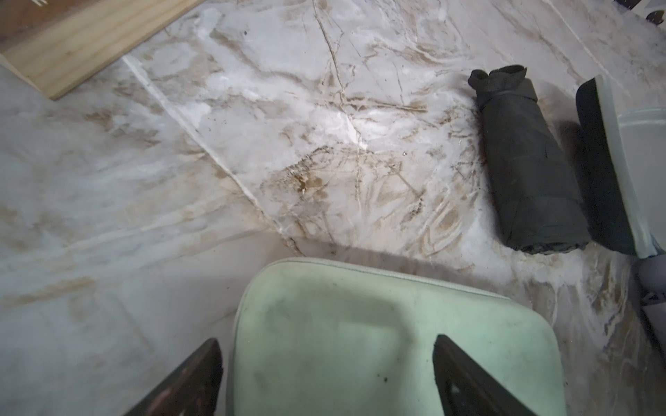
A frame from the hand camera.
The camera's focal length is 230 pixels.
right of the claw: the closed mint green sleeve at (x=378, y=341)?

Yes

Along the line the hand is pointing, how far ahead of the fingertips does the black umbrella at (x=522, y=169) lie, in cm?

11 cm in the pointing direction.

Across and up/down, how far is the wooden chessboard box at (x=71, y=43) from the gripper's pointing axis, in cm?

It's 13 cm left and 11 cm up in the gripper's frame.

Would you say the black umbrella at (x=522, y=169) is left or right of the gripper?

It's right for the black umbrella at (x=522, y=169).

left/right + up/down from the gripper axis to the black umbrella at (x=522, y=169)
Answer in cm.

To line the gripper up with the black umbrella at (x=522, y=169) in its own frame, it should move 15 cm right and 4 cm up.

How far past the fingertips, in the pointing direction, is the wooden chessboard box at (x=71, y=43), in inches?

3 in more.

